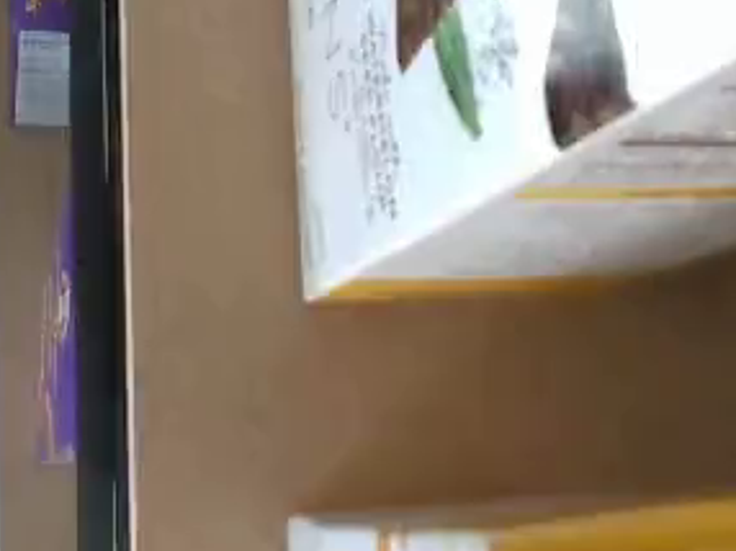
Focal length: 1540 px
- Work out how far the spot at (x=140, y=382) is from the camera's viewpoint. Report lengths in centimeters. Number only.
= 24.9
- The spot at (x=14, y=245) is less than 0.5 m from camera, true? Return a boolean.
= false
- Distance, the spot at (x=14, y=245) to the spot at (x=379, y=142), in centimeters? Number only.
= 70.9
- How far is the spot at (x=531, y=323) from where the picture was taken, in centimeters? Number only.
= 26.8
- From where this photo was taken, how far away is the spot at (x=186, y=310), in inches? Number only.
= 10.0
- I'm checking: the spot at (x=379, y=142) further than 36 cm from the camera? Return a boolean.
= false
